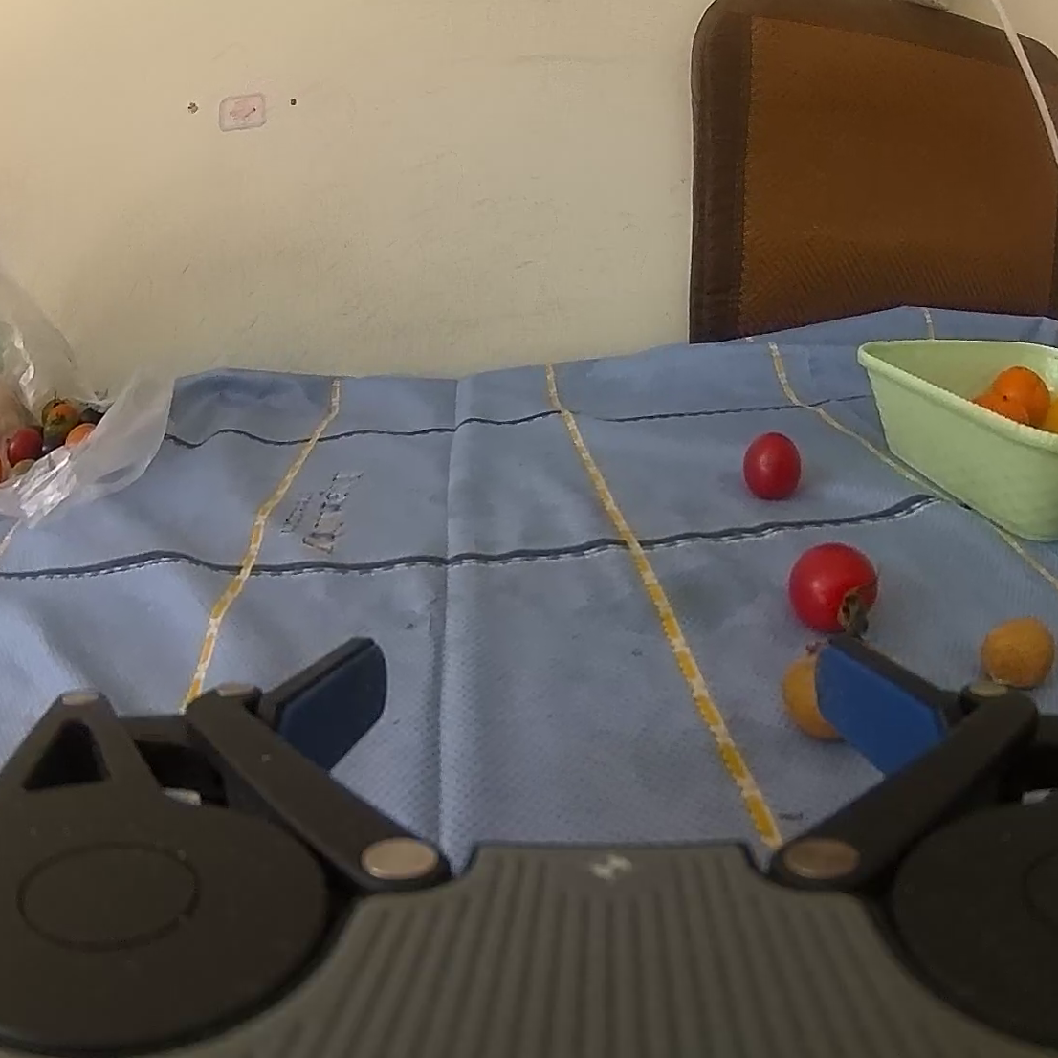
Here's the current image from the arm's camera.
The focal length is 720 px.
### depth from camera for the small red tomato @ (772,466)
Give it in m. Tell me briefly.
I'd estimate 0.312 m.

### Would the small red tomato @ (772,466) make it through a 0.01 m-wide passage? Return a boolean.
False

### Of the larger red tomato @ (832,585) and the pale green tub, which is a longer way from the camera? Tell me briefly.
The pale green tub.

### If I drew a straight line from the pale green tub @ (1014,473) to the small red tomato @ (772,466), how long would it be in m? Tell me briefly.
Around 0.108 m, point to point.

